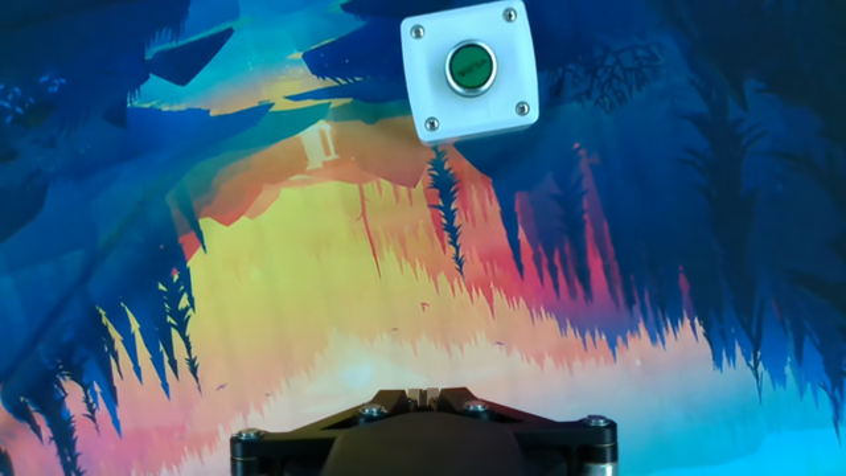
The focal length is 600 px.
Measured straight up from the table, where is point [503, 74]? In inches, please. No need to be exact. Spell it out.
three inches
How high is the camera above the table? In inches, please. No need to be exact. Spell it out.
seventeen inches
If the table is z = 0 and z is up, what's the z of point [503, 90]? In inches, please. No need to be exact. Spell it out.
three inches
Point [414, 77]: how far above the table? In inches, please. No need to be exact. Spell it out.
three inches
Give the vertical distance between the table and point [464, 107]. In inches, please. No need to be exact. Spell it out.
three inches
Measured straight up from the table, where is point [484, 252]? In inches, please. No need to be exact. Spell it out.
zero inches
